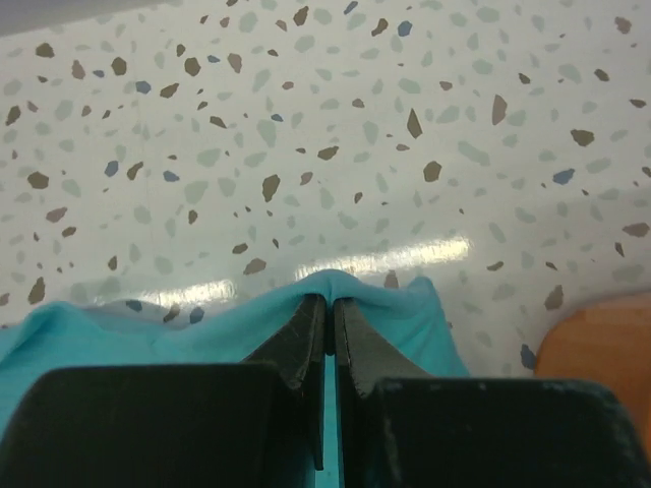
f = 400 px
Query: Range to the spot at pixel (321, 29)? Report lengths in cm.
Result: roughly 36.3cm
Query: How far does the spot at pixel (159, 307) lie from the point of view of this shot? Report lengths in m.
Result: roughly 0.344m
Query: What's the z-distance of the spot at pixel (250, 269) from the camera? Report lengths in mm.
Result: roughly 343mm
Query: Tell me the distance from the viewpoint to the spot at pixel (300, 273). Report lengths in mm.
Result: roughly 340mm
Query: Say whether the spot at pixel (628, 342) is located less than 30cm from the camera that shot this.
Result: yes
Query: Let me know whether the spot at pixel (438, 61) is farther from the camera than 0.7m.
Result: no
